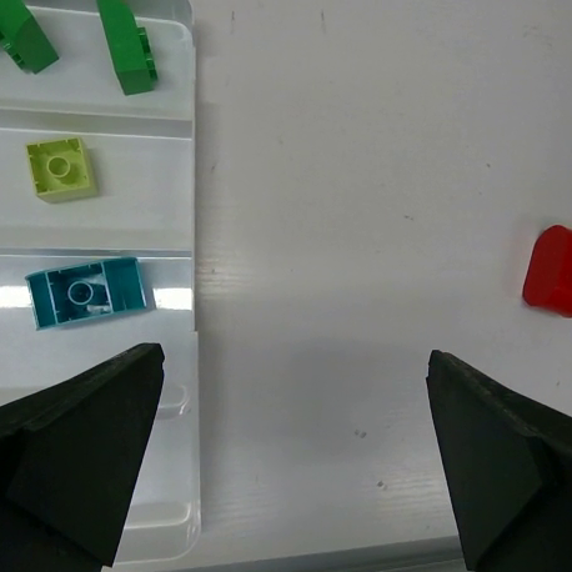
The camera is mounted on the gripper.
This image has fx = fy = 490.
(1) I'm trying to figure out the layout here. Is the red lego at (x=566, y=262) on the left or the right of the small dark green plastic brick at (x=128, y=40) in the photo?
Solution: right
(2) Would a 30 centimeters forward shift leave the gripper's fingertips short of the red lego at (x=566, y=262)? (Y/N)
Solution: N
(3) Judging by the image, which way, down or up, should the small dark green plastic brick at (x=128, y=40) go to reach the red lego at (x=566, y=262)?
Solution: down
(4) moving the gripper 10 centimeters forward: do the fingertips end up past the small dark green plastic brick at (x=128, y=40)? (Y/N)
Solution: N
